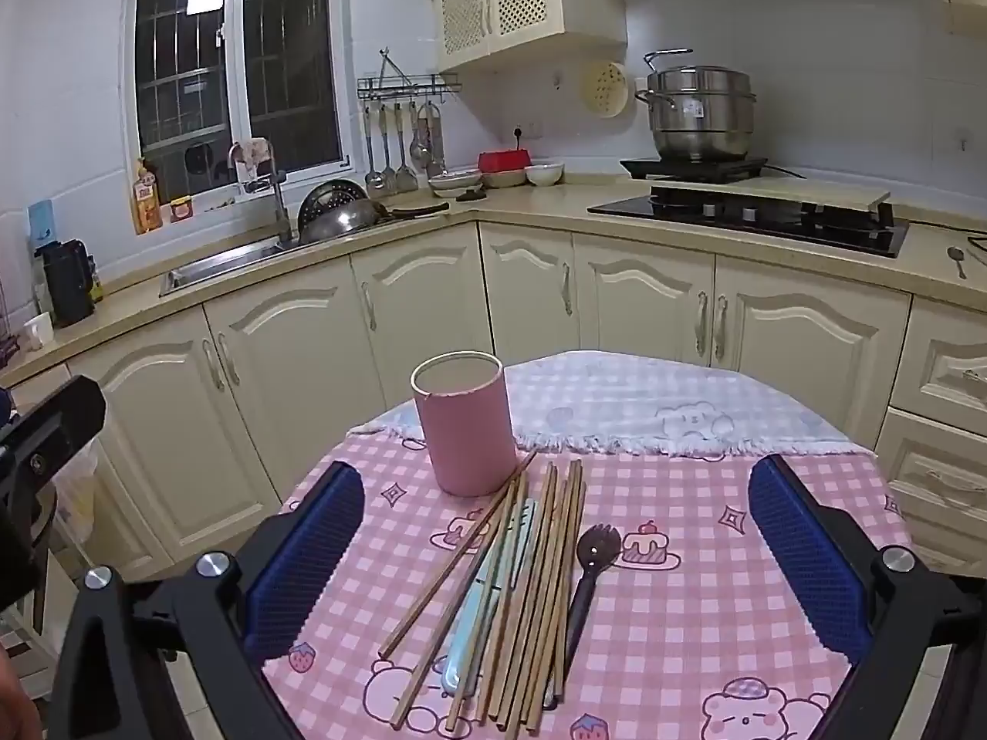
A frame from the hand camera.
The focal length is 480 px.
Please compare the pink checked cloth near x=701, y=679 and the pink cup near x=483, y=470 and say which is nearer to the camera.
pink checked cloth
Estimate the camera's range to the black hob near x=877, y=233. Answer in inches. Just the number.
34.0
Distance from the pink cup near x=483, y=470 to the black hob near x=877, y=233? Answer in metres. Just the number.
0.956
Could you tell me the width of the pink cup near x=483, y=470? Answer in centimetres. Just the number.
7.4
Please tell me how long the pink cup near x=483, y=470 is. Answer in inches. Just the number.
5.3
